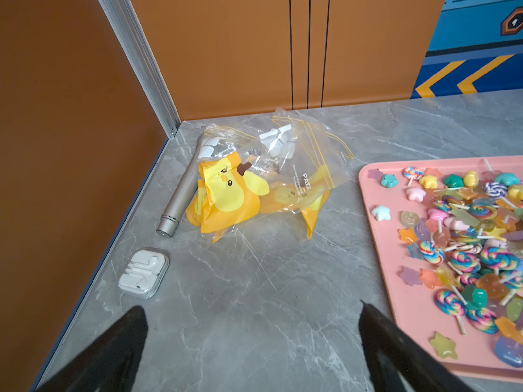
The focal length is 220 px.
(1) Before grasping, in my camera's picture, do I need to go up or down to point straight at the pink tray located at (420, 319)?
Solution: down
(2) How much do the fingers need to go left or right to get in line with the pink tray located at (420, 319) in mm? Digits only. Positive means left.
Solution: -179
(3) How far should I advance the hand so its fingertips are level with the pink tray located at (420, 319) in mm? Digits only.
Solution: 90
